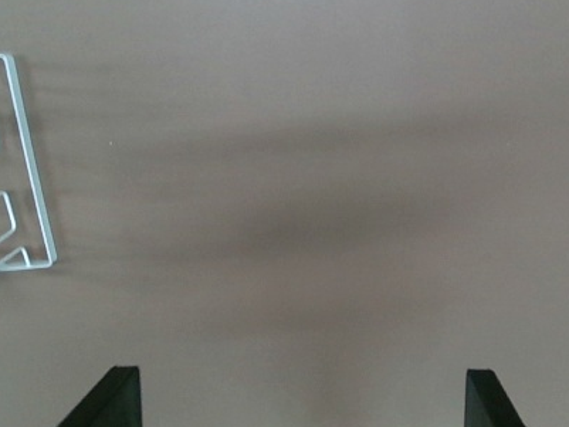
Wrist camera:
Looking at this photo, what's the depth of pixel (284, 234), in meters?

Estimated at 0.620 meters.

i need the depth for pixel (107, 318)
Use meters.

It's about 0.671 meters away.

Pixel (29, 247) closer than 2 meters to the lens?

Yes

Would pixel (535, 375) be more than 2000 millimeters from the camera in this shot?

No

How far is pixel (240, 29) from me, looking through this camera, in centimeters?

Looks like 54.1 centimeters.

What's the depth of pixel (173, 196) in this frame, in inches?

That's 24.0 inches.

